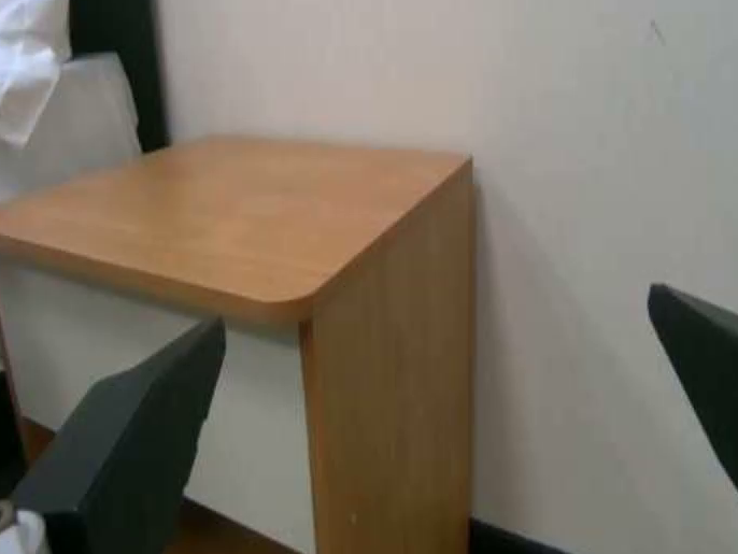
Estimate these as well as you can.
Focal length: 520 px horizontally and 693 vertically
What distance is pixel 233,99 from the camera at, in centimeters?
It's roughly 73.2 centimeters from the lens.
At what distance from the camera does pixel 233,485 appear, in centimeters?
Looks like 41.6 centimeters.
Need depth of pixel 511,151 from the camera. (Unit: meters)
It's roughly 0.566 meters from the lens.
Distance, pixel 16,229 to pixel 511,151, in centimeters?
47.4 centimeters
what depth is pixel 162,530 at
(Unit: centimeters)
Looks like 9.7 centimeters.
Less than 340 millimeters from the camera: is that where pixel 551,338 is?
no
